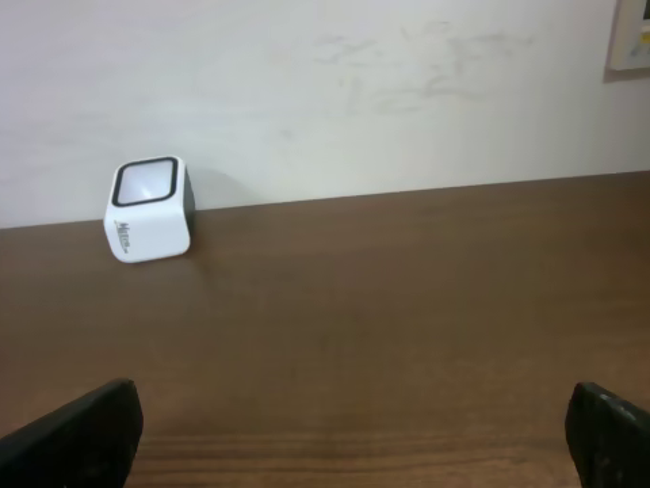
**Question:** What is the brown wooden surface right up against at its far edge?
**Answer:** The pale wall.

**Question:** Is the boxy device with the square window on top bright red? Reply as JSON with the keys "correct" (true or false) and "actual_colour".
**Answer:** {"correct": false, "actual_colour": "white"}

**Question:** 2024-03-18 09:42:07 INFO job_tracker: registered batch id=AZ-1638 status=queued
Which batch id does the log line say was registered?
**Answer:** The registered batch id is AZ-1638.

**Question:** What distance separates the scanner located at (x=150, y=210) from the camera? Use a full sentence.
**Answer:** The z-distance from the camera to the scanner located at (x=150, y=210) is 20.3 in.

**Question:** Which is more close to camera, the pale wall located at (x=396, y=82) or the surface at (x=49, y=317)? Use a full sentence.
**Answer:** Of the pale wall located at (x=396, y=82) and the surface at (x=49, y=317), the camera is closer to the surface at (x=49, y=317).

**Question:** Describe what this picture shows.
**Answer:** A small white boxy device with a dark-rimmed square window sits at the back of a brown wooden surface against a pale wall, with two dark gripper fingers at the bottom corners.

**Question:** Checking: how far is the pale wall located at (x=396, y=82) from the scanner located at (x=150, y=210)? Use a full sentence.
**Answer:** Measured in 3D, the distance from the pale wall located at (x=396, y=82) to the scanner located at (x=150, y=210) is 13.3 in.

